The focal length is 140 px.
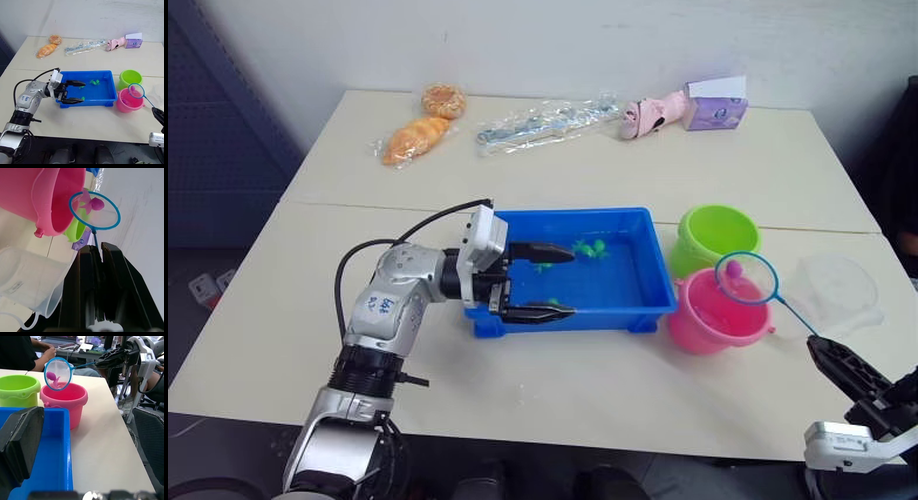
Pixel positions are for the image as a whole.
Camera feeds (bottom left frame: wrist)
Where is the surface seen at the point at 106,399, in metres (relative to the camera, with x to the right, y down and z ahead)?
(0.082, -0.062, 0.447)

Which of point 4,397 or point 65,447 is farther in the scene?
point 4,397

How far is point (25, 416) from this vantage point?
0.070 metres

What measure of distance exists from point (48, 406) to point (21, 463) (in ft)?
0.717

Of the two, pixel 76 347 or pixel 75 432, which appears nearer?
pixel 75 432

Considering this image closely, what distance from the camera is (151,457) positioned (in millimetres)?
76

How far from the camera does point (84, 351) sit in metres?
1.114

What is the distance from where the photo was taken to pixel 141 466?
0.826 ft

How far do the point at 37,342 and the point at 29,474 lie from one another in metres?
1.213

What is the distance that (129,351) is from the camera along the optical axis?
1.006ft

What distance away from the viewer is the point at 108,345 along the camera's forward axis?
4.307 ft

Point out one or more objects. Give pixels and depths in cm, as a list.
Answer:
- pink fish (52, 376): 30.4 cm

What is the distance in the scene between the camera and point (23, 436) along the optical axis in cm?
6.1

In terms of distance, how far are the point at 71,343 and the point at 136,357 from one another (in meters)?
1.170

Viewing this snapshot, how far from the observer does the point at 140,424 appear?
89mm

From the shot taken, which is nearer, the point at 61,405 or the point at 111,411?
the point at 61,405

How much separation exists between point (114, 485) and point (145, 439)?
165 mm

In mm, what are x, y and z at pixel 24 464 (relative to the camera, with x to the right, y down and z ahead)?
(-28, 22, 64)
